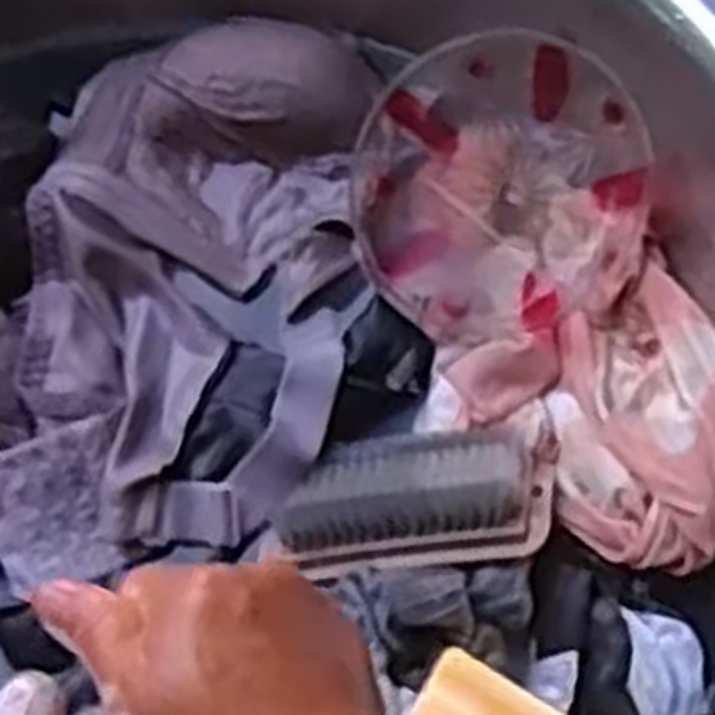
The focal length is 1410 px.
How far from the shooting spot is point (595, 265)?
2.189 ft

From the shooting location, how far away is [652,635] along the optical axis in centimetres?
60.5

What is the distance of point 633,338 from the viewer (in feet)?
2.192

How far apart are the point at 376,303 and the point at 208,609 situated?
0.277 metres

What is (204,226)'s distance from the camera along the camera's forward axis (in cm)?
71.2

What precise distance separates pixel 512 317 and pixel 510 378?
0.122 feet

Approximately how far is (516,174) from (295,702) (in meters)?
0.352

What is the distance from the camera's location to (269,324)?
2.250 ft

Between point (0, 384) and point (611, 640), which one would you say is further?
point (0, 384)

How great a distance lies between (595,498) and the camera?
628mm

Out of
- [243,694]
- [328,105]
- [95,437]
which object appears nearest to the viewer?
[243,694]

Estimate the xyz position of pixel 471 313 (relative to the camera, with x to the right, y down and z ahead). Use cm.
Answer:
(5.5, -2.2, 68.4)

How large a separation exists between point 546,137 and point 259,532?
0.239m

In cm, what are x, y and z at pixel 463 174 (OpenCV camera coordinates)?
(5.4, -9.3, 71.2)

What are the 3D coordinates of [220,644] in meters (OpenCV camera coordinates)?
(-0.040, 0.084, 0.427)

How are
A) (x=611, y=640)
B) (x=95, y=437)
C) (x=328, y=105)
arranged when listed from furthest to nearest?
1. (x=328, y=105)
2. (x=95, y=437)
3. (x=611, y=640)

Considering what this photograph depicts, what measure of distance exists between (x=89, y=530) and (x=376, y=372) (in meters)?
0.147

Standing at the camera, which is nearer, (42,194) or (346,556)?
(346,556)

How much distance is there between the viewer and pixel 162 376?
677 mm

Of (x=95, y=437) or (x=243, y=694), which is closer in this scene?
(x=243, y=694)

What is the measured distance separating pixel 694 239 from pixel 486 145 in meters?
0.121

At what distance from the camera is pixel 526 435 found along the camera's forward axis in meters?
0.642

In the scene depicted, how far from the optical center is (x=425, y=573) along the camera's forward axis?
608 millimetres
